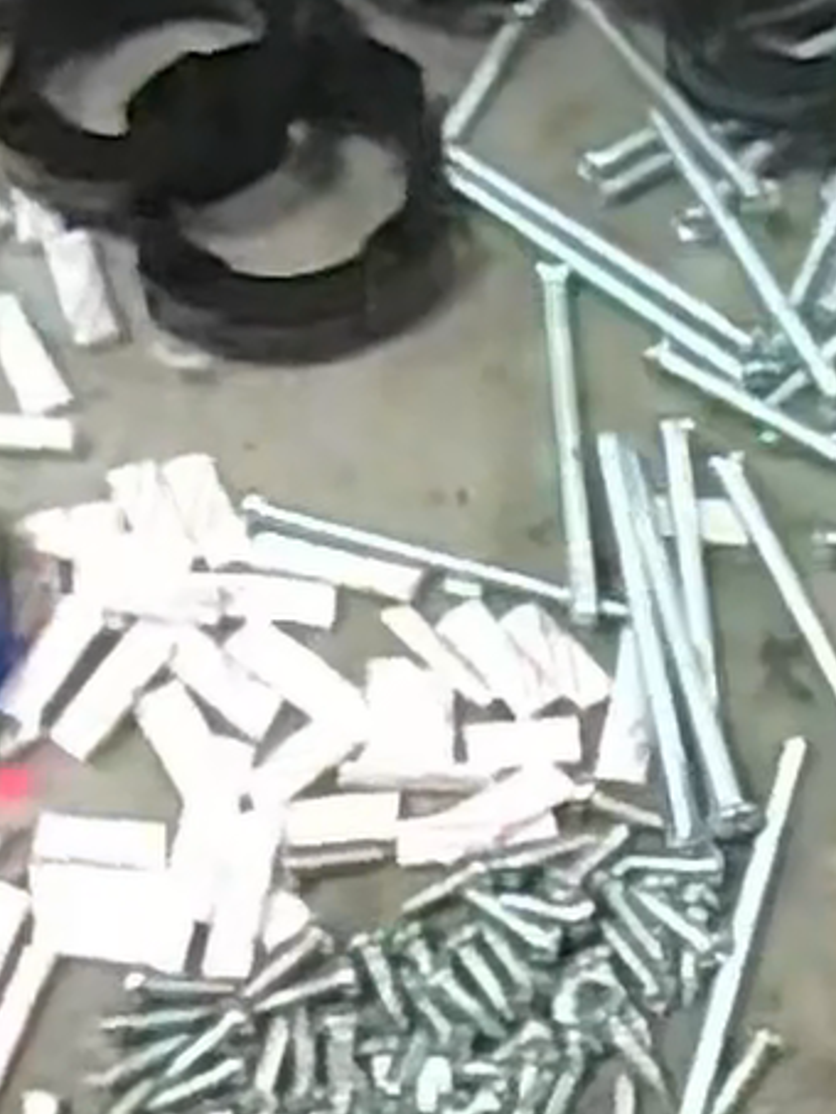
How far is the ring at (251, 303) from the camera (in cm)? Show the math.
Edge pixels: (417, 63), (177, 338)
Actual size: about 5.7 cm
Apparent size = sqrt((417 - 177)^2 + (338 - 63)^2) = 365 px
Focal length: about 1970 px
Distance from the camera = focal length * actual size / apparent size = 1970 * 5.7 / 365 = 30.8 cm
